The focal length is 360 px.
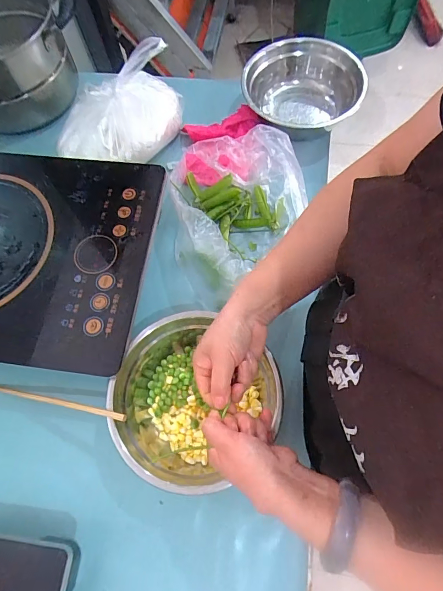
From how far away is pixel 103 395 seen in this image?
522 millimetres

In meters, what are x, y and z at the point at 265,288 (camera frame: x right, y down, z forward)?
(0.047, -0.008, 0.395)

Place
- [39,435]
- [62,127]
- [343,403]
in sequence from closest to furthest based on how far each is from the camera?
[343,403] < [39,435] < [62,127]

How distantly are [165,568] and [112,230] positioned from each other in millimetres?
439

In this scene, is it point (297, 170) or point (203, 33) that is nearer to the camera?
point (297, 170)

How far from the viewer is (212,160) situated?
0.59 metres

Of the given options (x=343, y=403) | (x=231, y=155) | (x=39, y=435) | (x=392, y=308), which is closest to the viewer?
(x=392, y=308)

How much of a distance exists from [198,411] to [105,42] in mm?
1523

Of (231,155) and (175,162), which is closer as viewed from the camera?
(231,155)

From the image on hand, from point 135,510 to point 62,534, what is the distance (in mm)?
93

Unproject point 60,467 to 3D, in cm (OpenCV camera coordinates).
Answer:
(-21.8, 23.2, 49.3)

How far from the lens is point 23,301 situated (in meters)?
0.49

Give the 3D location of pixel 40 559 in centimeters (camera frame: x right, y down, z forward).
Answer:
(-19.5, 28.4, 39.2)

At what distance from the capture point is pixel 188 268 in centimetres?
56.8

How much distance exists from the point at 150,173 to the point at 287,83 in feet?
1.19

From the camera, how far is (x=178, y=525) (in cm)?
45.7

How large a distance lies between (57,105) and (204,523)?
0.76 metres

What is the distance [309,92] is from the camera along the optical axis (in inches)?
28.16

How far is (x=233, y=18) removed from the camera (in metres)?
1.96

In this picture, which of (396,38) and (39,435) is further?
(396,38)

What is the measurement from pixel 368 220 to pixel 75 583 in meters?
0.52

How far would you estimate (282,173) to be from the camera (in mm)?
529

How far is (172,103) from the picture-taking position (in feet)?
2.11
